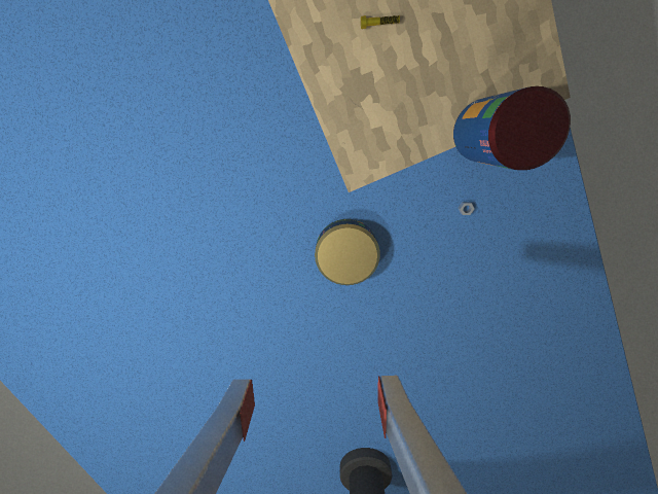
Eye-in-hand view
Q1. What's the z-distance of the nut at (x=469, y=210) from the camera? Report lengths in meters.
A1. about 0.441 meters

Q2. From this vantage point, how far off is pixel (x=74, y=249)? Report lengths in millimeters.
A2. about 478 millimeters

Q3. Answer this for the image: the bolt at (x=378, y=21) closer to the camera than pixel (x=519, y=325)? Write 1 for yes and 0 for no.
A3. 1

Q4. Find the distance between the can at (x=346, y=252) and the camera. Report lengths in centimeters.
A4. about 43.2 centimeters

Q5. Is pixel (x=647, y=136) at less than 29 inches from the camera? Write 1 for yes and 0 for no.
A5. 0

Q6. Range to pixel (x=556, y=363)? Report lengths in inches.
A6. about 20.4 inches

